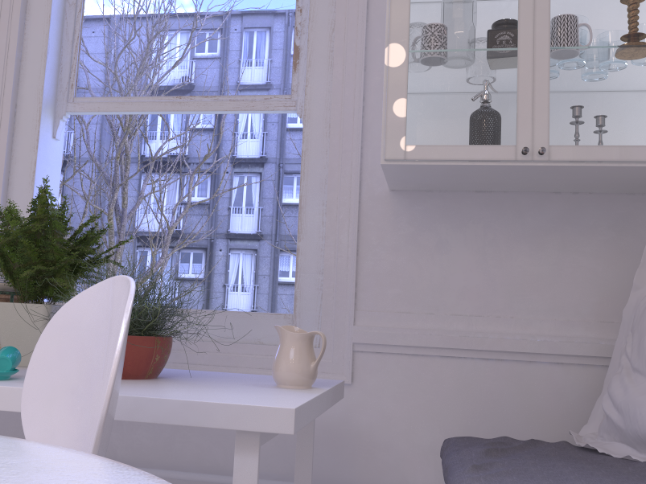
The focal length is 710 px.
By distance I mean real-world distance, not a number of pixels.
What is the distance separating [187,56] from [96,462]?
224 centimetres

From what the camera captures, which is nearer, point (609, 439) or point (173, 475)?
point (609, 439)

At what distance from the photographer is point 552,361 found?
2.25 meters

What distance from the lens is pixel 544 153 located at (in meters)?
1.95

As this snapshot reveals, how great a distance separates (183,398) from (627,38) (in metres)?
1.49

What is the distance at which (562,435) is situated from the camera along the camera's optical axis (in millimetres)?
2229

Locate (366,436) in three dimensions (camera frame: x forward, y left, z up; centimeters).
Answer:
(232, -14, -63)

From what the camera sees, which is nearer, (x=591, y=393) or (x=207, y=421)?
(x=207, y=421)

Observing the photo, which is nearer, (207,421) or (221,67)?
(207,421)

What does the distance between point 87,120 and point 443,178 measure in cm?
488

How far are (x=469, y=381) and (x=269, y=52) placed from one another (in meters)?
1.40

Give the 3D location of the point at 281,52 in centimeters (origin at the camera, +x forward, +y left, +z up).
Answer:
(268, 16, 71)

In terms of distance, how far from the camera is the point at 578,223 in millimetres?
2296

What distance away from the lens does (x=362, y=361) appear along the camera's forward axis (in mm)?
2351

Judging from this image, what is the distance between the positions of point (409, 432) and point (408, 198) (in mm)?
763

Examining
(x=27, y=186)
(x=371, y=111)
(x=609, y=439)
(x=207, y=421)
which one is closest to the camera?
(x=207, y=421)

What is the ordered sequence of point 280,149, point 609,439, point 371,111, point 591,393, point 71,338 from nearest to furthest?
point 71,338 → point 609,439 → point 591,393 → point 371,111 → point 280,149

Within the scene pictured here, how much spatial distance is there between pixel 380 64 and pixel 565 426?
132cm

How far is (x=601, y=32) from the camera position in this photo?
1963mm

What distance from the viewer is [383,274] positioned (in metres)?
2.37

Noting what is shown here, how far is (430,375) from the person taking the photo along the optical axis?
7.58 ft

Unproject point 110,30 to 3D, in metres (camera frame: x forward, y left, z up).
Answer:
(2.80, 0.85, 0.84)

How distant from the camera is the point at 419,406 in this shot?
231cm
